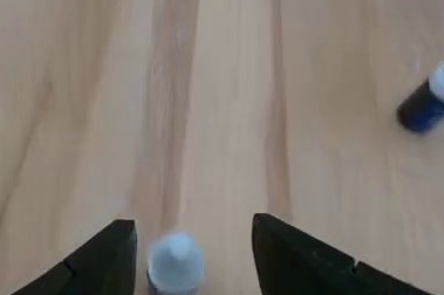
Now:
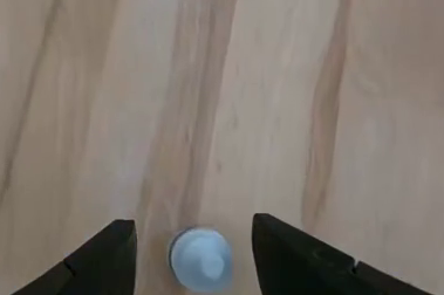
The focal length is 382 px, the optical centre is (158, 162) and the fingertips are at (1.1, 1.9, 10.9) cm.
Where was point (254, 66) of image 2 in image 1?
[212, 120]
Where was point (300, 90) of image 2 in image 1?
[253, 136]
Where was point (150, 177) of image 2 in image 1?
[130, 211]
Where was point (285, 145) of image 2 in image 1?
[245, 180]
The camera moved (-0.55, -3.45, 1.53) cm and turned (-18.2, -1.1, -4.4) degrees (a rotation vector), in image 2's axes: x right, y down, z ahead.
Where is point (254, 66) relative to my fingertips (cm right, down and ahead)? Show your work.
Same point in image 1: (212, 120)
Lens distortion: small
Corrected for the turn = (212, 120) rotated by (18.2, 1.1, 4.4) degrees = (233, -7)
Shift in y = -7 − 66 = -73 px
Pixels from centre = -7 − 162 = -169 px
Depth = (focal length × move down − pixels from centre × move ahead) ÷ shift = (382 × (-3.45) − (-169) × 1.53) ÷ (-73) = (-1317.9 − (-258.57)) ÷ (-73) = -1059.33 ÷ (-73) = 14.5 cm
Right of the camera = (x − centre x) × depth ÷ focal length = (254 − 158) × 14.5 ÷ 382 = 3.6 cm
Down from the camera = (y − centre y) × depth ÷ focal length = (66 − 162) × 14.5 ÷ 382 = -3.6 cm
Offset = (right, down, depth) − fingertips = (3.6, -3.6, 14.5) − (1.1, 1.9, 10.9) = (2.5, -5.5, 3.6) cm
Would closing now pinch that exact spot? no
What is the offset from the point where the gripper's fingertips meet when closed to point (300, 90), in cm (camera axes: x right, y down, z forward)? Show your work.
Same point in image 1: (253, 136)
Lens distortion: small
Corrected for the turn = (253, 136) rotated by (18.2, 1.1, 4.4) degrees = (275, 15)
Shift in y = 15 − 90 = -75 px
Pixels from centre = 15 − 162 = -147 px
Depth = (focal length × move down − pixels from centre × move ahead) ÷ shift = (382 × (-3.45) − (-147) × 1.53) ÷ (-75) = (-1317.9 − (-224.91)) ÷ (-75) = -1092.99 ÷ (-75) = 14.6 cm
Right of the camera = (x − centre x) × depth ÷ focal length = (300 − 158) × 14.6 ÷ 382 = 5.4 cm
Down from the camera = (y − centre y) × depth ÷ focal length = (90 − 162) × 14.6 ÷ 382 = -2.8 cm
Offset = (right, down, depth) − fingertips = (5.4, -2.8, 14.6) − (1.1, 1.9, 10.9) = (4.3, -4.7, 3.7) cm
Would closing now pinch that exact spot? no
